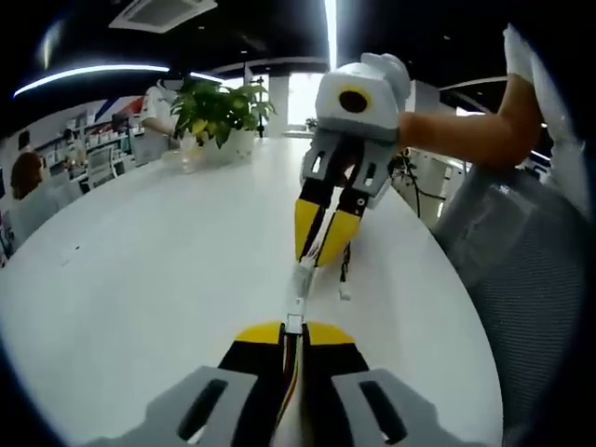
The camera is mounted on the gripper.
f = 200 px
Input: If you stretched a string from the spot at pixel (173, 347) straight to the spot at pixel (282, 264), how long would it be?
[A] 95 millimetres [B] 133 millimetres [C] 187 millimetres
Output: [B]
Input: The spot at pixel (197, 192) or the spot at pixel (173, 347), which one's closer?
[A] the spot at pixel (173, 347) [B] the spot at pixel (197, 192)
Output: [A]
Input: camera to the spot at pixel (282, 264) distance pls
[A] 314 millimetres [B] 202 millimetres [C] 488 millimetres
Output: [B]
